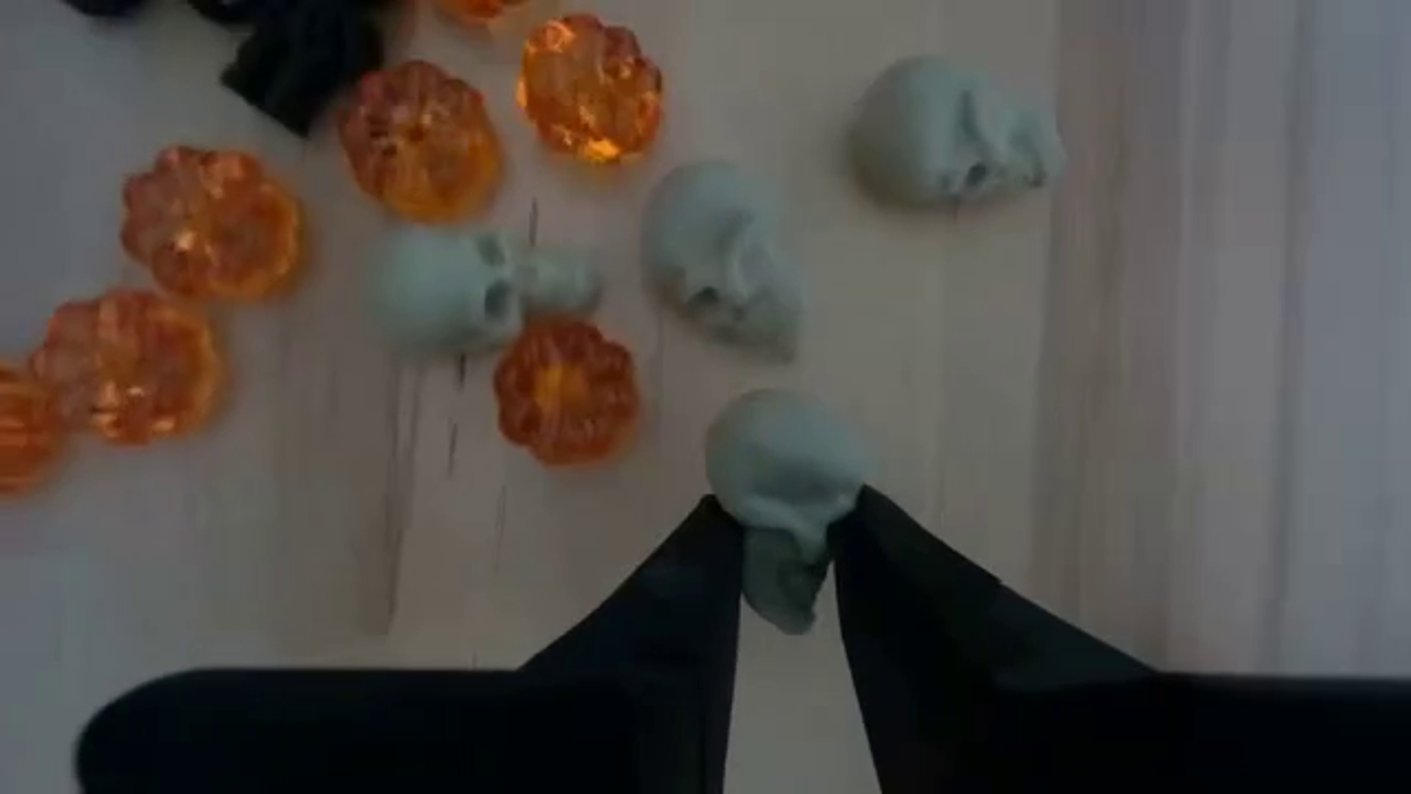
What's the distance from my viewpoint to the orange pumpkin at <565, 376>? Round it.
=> Maybe 11 cm.
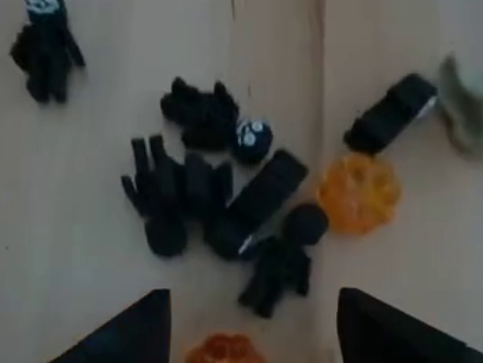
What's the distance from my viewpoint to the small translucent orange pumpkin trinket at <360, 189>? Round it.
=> Maybe 13 cm.
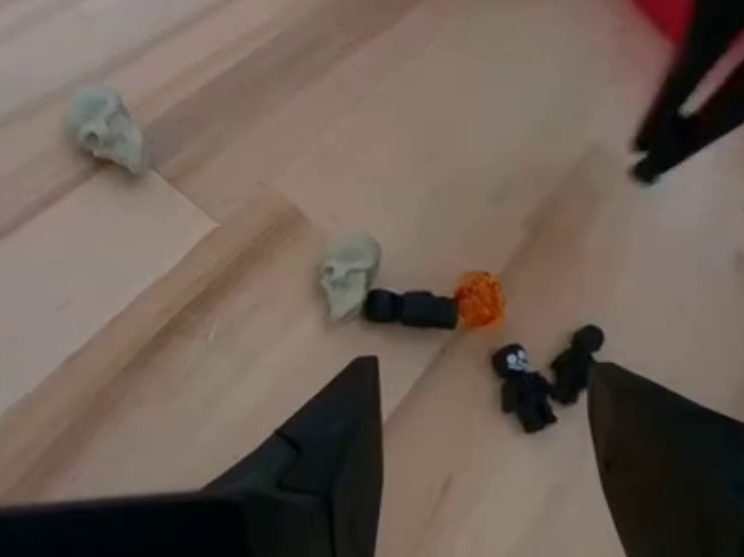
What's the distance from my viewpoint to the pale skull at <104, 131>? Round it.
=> Maybe 20 cm.
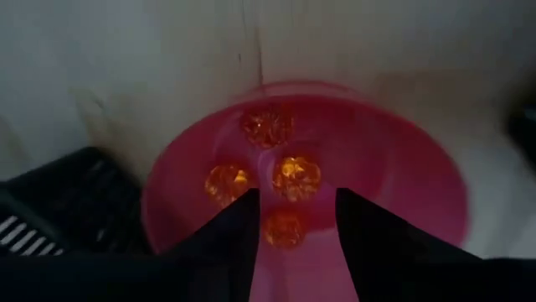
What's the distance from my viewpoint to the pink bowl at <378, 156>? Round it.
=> Maybe 13 cm.
